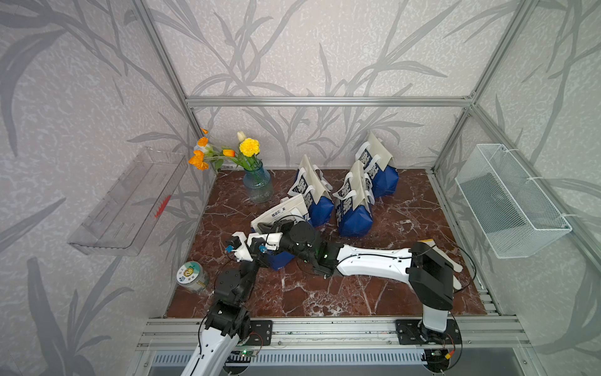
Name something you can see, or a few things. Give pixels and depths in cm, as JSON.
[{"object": "blue glass vase", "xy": [258, 185], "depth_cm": 101.0}, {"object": "artificial flower bouquet", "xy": [203, 152], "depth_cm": 92.3}, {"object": "white wire mesh basket", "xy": [494, 205], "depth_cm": 107.1}]
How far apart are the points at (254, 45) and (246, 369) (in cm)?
106.0
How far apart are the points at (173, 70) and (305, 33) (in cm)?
50.7
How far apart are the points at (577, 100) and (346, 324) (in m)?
0.917
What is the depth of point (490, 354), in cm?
71.8
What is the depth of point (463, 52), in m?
0.840
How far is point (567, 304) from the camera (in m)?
0.627
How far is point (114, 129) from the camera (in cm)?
65.1
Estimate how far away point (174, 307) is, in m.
0.815
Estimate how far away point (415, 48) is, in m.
0.834
